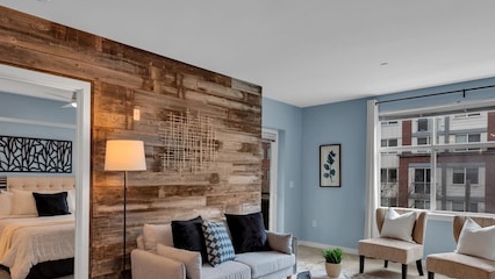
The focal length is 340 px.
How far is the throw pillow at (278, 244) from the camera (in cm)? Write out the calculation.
Edge pixels: (267, 242), (292, 242)
Physical size ~ 29.0 cm
Size in the image = 292 - 267 = 25 px
Distance from the camera = focal length * physical size / size in the image = 340 * 29.0 / 25 = 394.4 cm
